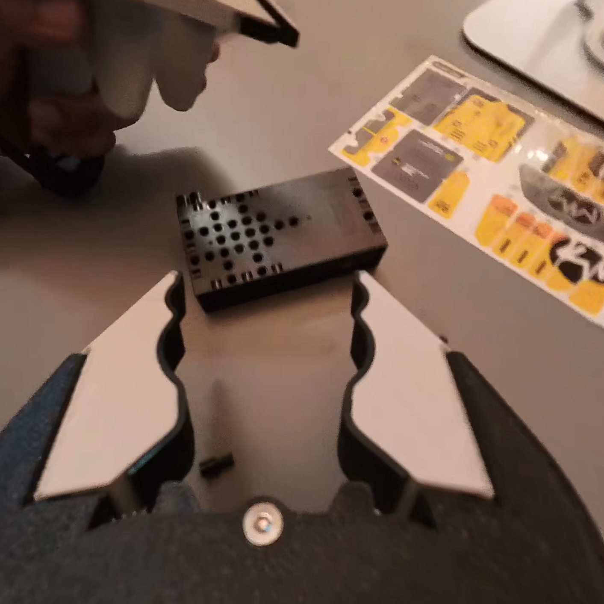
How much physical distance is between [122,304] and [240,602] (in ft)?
0.59

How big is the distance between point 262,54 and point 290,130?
0.282 feet

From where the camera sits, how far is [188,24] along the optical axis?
0.502 ft

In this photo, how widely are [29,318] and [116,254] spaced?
6.0cm

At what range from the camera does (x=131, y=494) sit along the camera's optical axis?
0.06 metres

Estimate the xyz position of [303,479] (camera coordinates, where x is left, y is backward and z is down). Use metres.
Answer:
(0.000, -0.163, 0.084)

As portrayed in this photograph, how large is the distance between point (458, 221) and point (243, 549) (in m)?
0.22

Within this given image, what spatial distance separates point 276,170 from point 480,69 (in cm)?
18.4

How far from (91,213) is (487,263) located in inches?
9.77

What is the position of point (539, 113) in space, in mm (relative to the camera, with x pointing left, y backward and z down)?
(-167, -264, -135)

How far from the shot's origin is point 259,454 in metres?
0.17

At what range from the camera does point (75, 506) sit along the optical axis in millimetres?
54

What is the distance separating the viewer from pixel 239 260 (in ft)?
0.59

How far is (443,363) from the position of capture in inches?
3.59

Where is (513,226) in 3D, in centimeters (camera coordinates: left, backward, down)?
(-12.8, -22.5, -4.7)

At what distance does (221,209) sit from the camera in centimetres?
19.0

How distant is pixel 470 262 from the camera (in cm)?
21.4

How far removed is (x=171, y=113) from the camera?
0.816 feet
